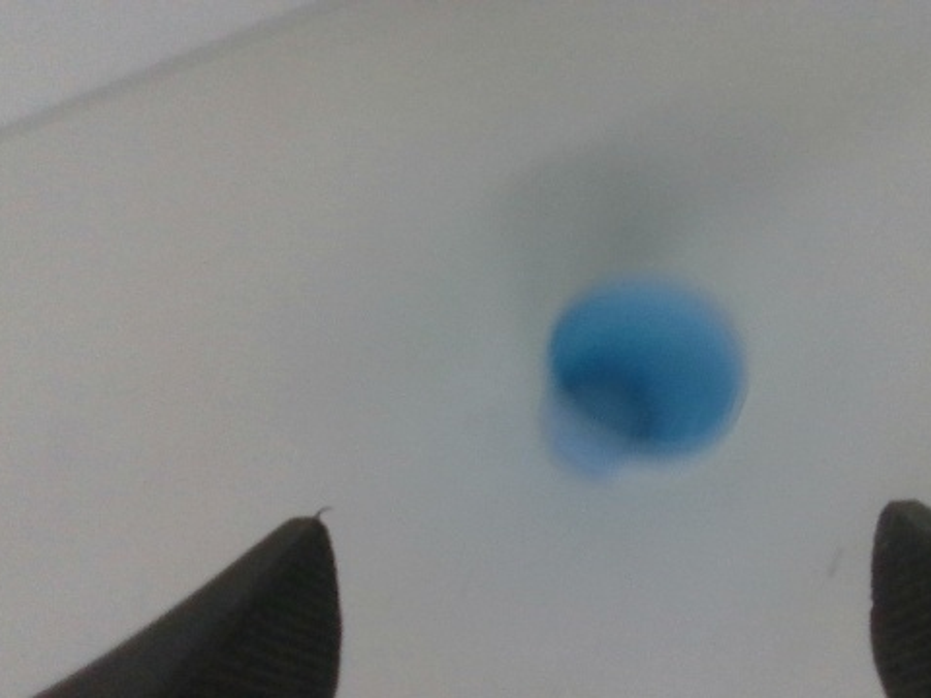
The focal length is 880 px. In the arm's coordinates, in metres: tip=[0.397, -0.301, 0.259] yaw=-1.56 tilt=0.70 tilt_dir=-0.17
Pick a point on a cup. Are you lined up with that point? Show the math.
Cup: at (644, 373)
Going straight down, the gripper lands at: (508, 608)
Offset right in the picture ~ 0.060 m
Offset up in the picture ~ 0.096 m
Picture right, in the arm's axes = (cos(yaw), sin(yaw)) = (cos(-1.56), sin(-1.56)) = (0.011, -1.000)
Picture up, in the arm's axes = (-sin(yaw), cos(yaw)) = (1.000, 0.011)
Move = offset right * picture right + offset up * picture up = 0.060 * (0.011, -1.000) + 0.096 * (1.000, 0.011) = (0.097, -0.059) m
Goal = tip + move = (0.397, -0.301) + (0.097, -0.059) = (0.494, -0.360) m
Distance to move = sqrt(0.097**2 + (-0.059)**2) = 0.114 m
Lined up (within 0.02 m)? 0.114 >= 0.02, so no
